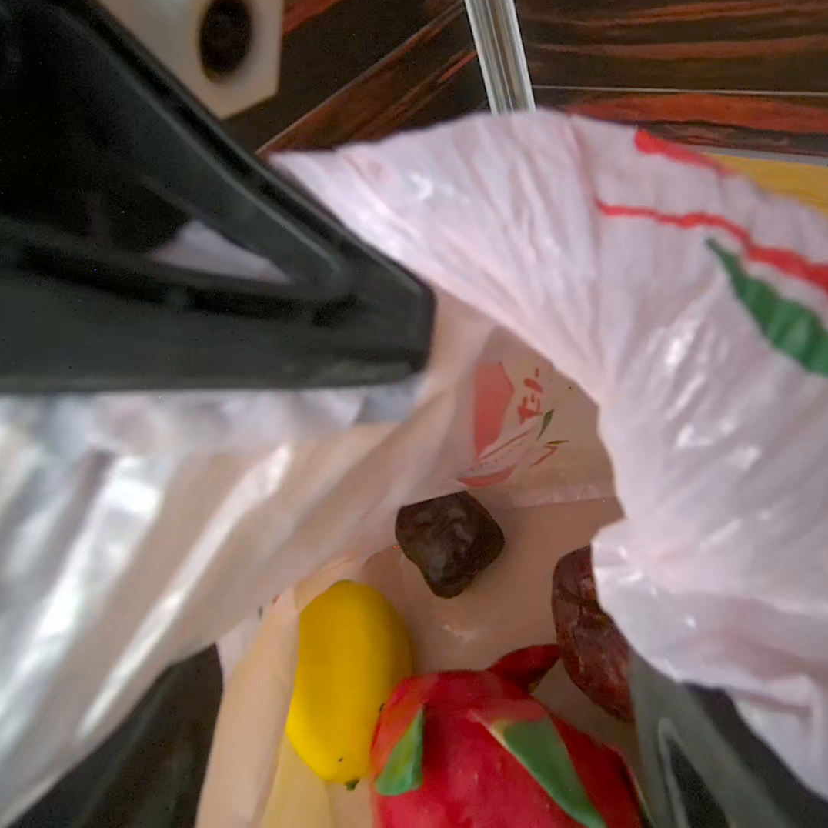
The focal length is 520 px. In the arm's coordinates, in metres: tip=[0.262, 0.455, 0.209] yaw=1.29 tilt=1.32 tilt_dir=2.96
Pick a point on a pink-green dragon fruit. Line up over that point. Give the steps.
Pink-green dragon fruit: at (472, 752)
Spot straight below the gripper: (582, 827)
Gap right in the picture ≈ -0.022 m
Gap up in the picture ≈ 0.010 m
Picture right, in the arm's axes = (cos(yaw), sin(yaw)) = (cos(1.29), sin(1.29)) = (0.277, 0.961)
Picture up, in the arm's axes = (-sin(yaw), cos(yaw)) = (-0.961, 0.277)
Move = gap right × picture right + gap up × picture up = -0.022 × (0.277, 0.961) + 0.010 × (-0.961, 0.277) = (-0.016, -0.018) m
Target = tip + move = (0.262, 0.455) + (-0.016, -0.018) = (0.246, 0.437) m
Distance to move = √((-0.016)² + (-0.018)²) = 0.024 m
Lined up before moving (within 0.02 m)? 0.024 ≥ 0.02, so no
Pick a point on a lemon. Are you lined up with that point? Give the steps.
Lemon: at (345, 680)
Spot straight below the gripper: (582, 827)
Gap right in the picture ≈ -0.092 m
Gap up in the picture ≈ 0.049 m
Picture right, in the arm's axes = (cos(yaw), sin(yaw)) = (cos(1.29), sin(1.29)) = (0.277, 0.961)
Picture up, in the arm's axes = (-sin(yaw), cos(yaw)) = (-0.961, 0.277)
Move = gap right × picture right + gap up × picture up = -0.092 × (0.277, 0.961) + 0.049 × (-0.961, 0.277) = (-0.073, -0.075) m
Target = tip + move = (0.262, 0.455) + (-0.073, -0.075) = (0.189, 0.380) m
Distance to move = √((-0.073)² + (-0.075)²) = 0.105 m
Lined up (within 0.02 m)? 0.105 ≥ 0.02, so no
